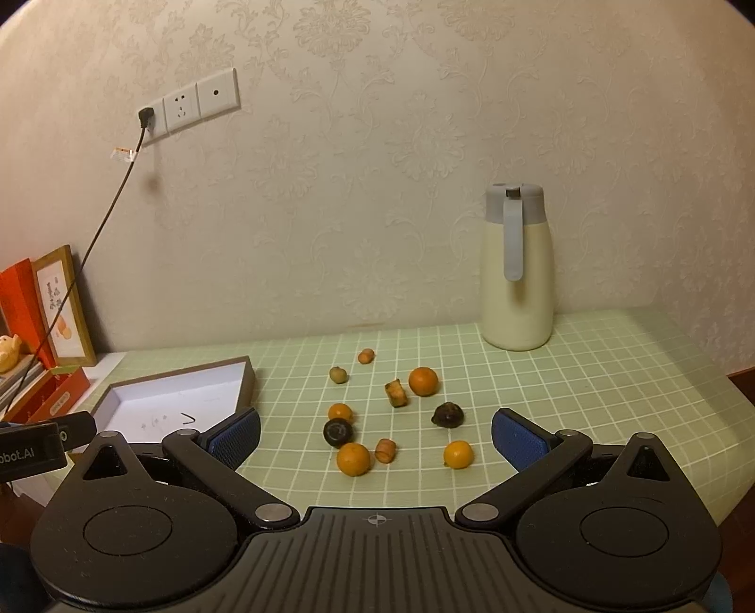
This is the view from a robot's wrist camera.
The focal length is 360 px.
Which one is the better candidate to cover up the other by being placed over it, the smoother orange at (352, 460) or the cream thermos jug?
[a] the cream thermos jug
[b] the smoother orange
a
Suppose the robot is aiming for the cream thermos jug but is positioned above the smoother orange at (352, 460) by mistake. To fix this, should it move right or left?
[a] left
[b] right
b
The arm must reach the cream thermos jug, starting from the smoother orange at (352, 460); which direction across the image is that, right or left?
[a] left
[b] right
b
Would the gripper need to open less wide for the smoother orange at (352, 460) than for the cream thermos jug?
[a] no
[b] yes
b
